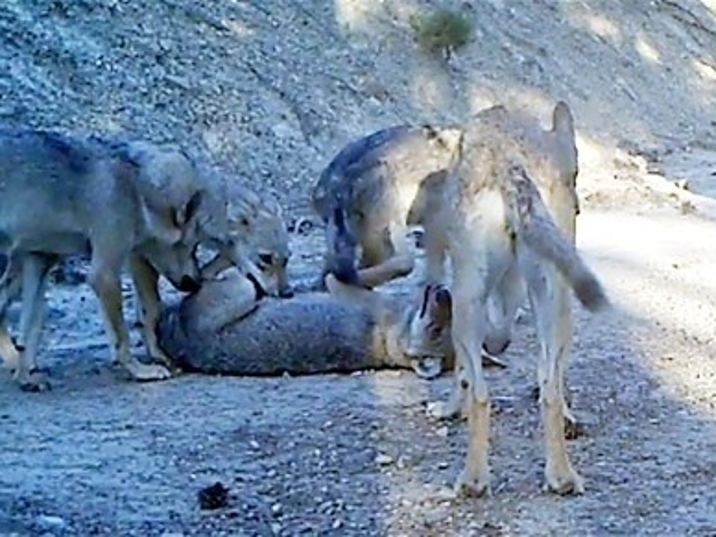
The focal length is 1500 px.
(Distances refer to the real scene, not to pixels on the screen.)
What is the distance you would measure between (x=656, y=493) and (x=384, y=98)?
37.7 ft

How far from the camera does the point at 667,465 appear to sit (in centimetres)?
658

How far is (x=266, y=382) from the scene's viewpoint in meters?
8.28

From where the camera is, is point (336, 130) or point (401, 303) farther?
point (336, 130)

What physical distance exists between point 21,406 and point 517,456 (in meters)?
2.66

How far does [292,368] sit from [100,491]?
2.36m

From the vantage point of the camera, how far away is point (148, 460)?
6731 millimetres

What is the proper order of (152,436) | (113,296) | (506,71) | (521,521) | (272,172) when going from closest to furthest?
(521,521)
(152,436)
(113,296)
(272,172)
(506,71)

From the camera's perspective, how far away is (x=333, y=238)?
9753 mm

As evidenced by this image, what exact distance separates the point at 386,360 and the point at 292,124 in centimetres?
740

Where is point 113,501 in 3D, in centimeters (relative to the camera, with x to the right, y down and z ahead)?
(-100, 95, 617)

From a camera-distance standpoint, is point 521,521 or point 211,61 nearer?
point 521,521

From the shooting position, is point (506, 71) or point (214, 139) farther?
point (506, 71)

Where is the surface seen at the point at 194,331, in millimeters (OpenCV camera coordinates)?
(-944, 363, 8710)

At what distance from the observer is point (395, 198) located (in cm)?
980

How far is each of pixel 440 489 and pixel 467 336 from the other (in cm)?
70

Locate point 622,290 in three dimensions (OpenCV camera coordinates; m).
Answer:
(1.80, 0.15, 10.08)

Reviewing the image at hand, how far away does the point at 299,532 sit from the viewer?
5.88m

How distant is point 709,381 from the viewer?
8021 millimetres

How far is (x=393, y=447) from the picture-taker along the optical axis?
694 centimetres

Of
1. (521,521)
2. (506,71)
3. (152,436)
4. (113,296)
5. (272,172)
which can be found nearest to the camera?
(521,521)

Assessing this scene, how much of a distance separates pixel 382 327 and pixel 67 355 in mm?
2003

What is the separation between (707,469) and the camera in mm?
6529
